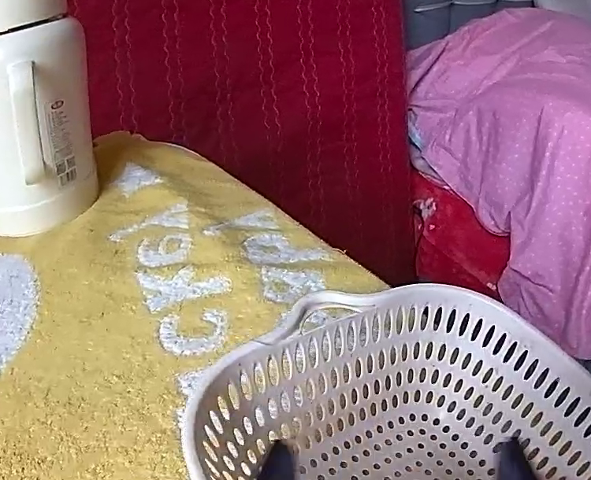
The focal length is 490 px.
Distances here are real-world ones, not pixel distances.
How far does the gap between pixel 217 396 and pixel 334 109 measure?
3.325 ft

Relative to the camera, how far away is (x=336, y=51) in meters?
1.09

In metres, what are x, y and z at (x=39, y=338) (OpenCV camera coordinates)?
(-0.178, 0.058, 0.295)

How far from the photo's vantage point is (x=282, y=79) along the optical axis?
40.80 inches

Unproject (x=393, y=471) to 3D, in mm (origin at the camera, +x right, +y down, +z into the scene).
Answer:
(46, 115, 218)

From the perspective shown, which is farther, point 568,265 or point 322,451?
point 568,265

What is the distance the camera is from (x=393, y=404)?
0.25 metres

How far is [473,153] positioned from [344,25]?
46.1 centimetres

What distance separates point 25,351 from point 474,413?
285 mm

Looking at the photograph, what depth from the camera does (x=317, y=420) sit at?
0.725 feet

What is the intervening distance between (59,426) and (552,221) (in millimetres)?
1004

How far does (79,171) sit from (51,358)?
0.674 ft

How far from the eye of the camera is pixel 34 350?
0.936ft

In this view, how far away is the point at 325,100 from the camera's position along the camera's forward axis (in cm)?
109.9

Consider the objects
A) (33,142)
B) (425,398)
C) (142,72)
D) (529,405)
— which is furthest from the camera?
(142,72)

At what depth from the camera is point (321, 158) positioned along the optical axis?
1.13 m

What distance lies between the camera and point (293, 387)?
208mm

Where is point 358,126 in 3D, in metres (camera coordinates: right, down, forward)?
(0.146, -0.280, 1.161)

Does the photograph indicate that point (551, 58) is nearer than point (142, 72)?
No

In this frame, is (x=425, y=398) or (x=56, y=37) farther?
(x=56, y=37)

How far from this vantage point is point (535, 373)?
0.674 ft

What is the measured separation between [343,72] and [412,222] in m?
0.47

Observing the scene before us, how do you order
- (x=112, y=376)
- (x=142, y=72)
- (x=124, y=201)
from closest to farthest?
(x=112, y=376)
(x=124, y=201)
(x=142, y=72)
